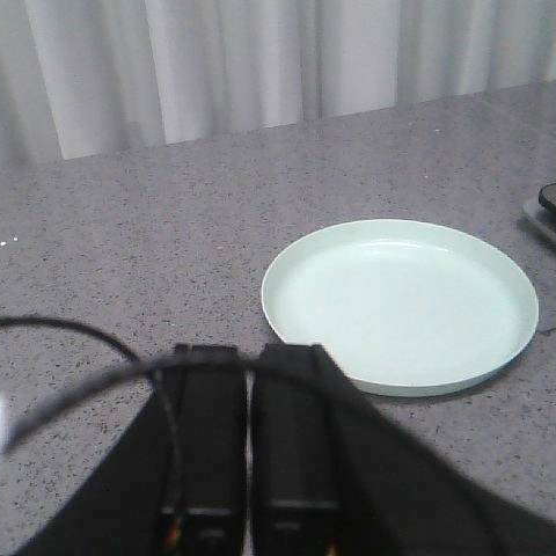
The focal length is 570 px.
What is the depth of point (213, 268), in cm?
47.2
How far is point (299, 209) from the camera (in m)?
0.544
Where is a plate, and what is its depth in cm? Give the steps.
Location: (421, 309)
Opposite edges: (263, 308), (538, 308)
Size in the image = 538 - 263 = 275 px
Physical size ≈ 17.8 cm
Depth = focal length · physical size / size in the image = 570 · 17.8 / 275 = 36.9 cm
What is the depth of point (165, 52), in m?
0.651
